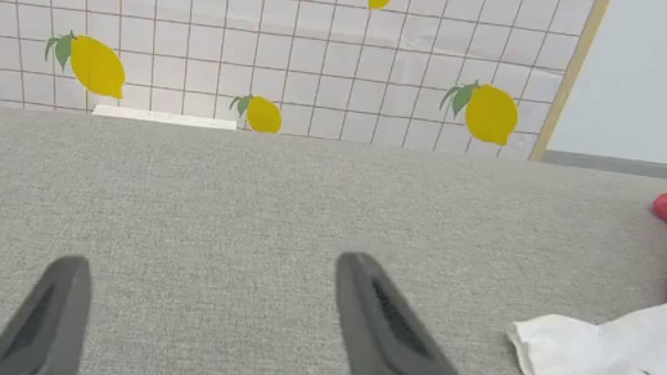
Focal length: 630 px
Question: So how far away from us is the surface at (45, 308) in this picture (millimetres)? Leave out the unit.
Answer: 85

Question: Give me the depth of the surface at (235, 44). Use millimetres. Leave out the unit.
Answer: 904

Question: From the camera's point of view, is the surface at (616, 49) more than 500 mm away?
Answer: Yes

Question: Please report the distance between the lens and the surface at (602, 254). Use millimetres. Leave out the unit.
Answer: 373

